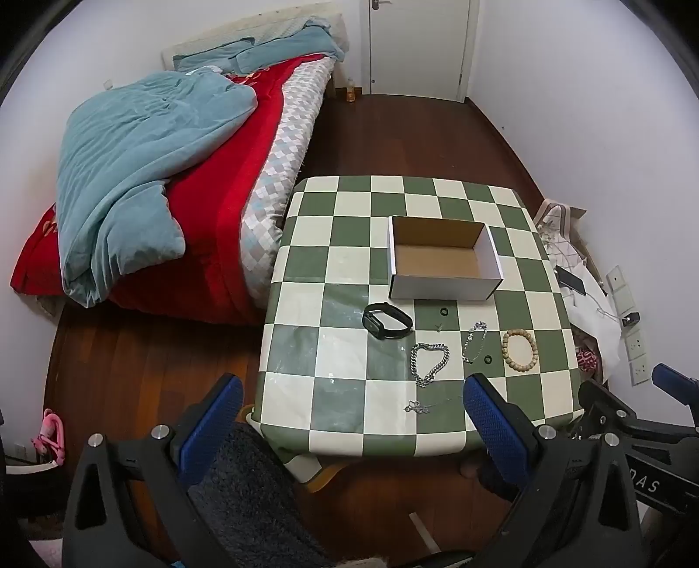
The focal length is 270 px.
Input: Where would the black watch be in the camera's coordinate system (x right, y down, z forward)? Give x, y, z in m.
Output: 0.031, 0.042, 0.402
